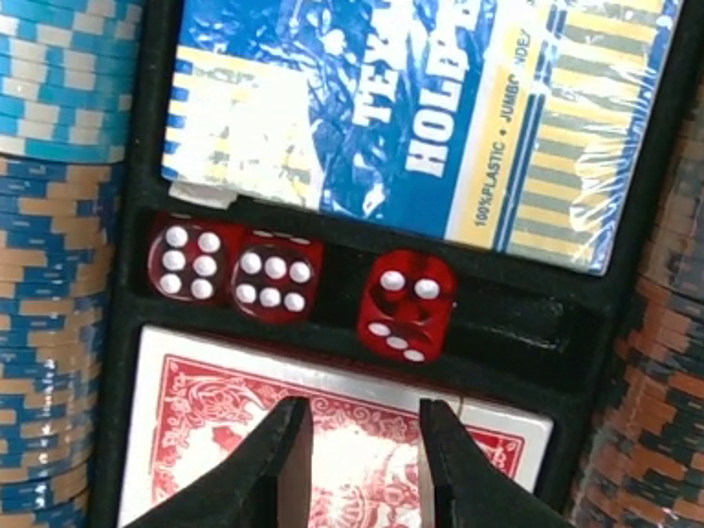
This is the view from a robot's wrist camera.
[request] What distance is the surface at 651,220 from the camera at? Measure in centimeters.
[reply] Somewhere near 15.2 centimeters.
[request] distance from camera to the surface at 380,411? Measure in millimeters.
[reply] Depth: 169 millimeters.
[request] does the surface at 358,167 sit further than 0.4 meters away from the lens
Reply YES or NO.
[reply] NO.
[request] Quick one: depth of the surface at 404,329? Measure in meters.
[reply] About 0.163 meters.
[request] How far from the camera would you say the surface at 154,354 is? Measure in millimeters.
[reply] Around 174 millimeters.
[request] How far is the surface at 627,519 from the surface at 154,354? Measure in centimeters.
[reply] It comes to 10.4 centimeters.
